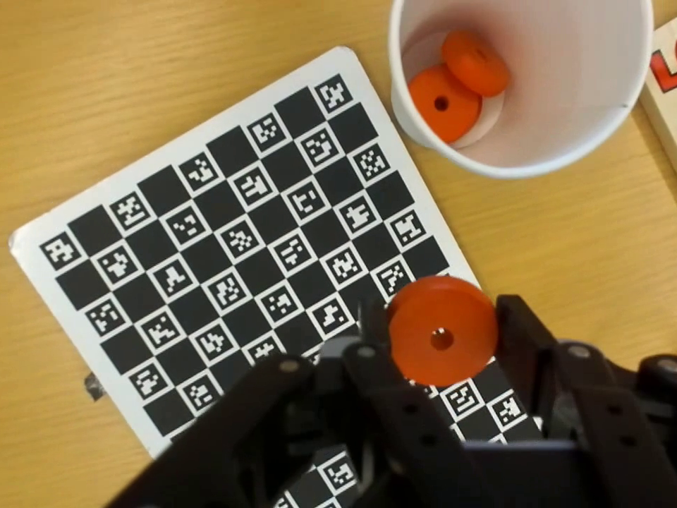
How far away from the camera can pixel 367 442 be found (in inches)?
4.03

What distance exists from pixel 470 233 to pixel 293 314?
0.107 m

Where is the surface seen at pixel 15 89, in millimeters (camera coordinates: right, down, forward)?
(-167, -85, 271)

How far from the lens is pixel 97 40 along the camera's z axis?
0.269 m

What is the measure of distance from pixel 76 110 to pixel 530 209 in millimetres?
249

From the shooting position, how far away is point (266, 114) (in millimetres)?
266

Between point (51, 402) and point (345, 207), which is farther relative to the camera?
point (51, 402)

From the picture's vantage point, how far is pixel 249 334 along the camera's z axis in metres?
0.275

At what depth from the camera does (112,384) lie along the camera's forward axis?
0.893 feet

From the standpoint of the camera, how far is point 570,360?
0.122 m

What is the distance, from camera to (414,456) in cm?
8.3

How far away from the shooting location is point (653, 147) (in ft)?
0.926

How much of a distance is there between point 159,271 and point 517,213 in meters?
0.195

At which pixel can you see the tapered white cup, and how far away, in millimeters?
[561,87], 211 millimeters

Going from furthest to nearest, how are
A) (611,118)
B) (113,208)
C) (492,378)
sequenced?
(492,378), (113,208), (611,118)

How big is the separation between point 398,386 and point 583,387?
37 millimetres

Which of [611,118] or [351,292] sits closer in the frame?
[611,118]

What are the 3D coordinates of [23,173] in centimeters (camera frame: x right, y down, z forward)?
(-16.6, -4.3, 27.7)
